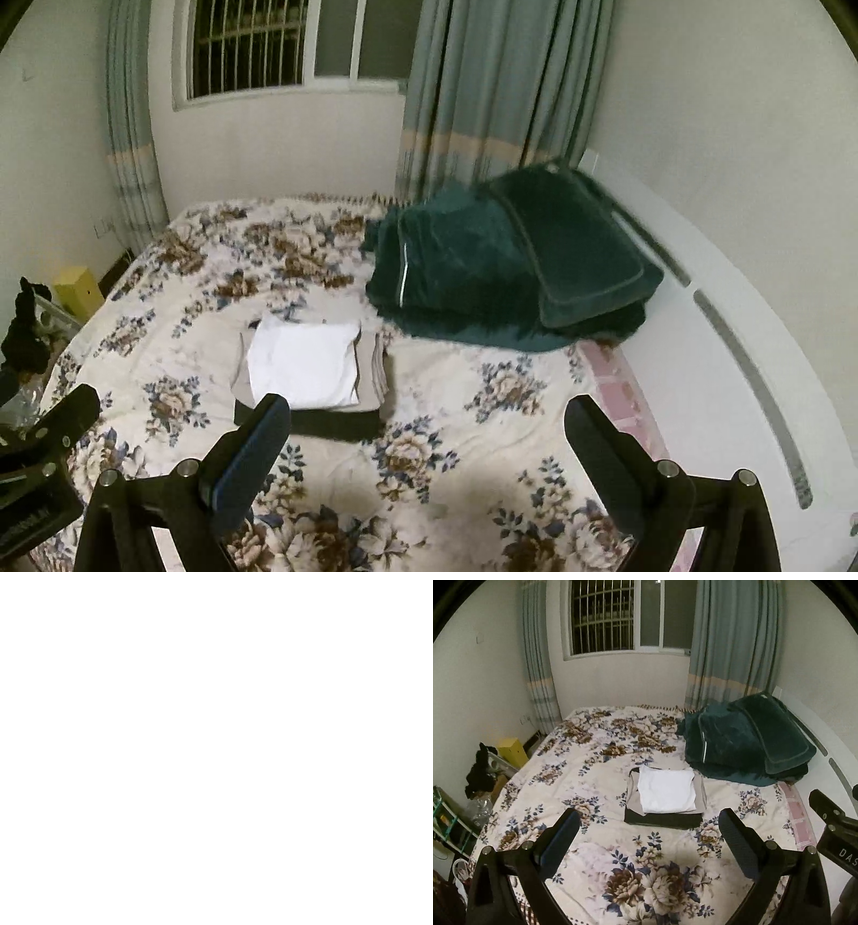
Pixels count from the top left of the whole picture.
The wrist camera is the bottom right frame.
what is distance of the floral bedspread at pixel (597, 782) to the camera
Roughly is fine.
Roughly 82 centimetres
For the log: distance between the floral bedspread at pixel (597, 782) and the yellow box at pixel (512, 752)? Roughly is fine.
Roughly 117 centimetres
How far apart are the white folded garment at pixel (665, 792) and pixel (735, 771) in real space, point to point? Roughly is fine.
Roughly 49 centimetres
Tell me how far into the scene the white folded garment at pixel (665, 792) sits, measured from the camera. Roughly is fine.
Roughly 59 centimetres
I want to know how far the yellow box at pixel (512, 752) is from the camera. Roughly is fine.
Roughly 127 centimetres
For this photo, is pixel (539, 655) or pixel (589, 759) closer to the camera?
Pixel (589, 759)
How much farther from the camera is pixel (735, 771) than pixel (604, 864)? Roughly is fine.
Roughly 33 centimetres
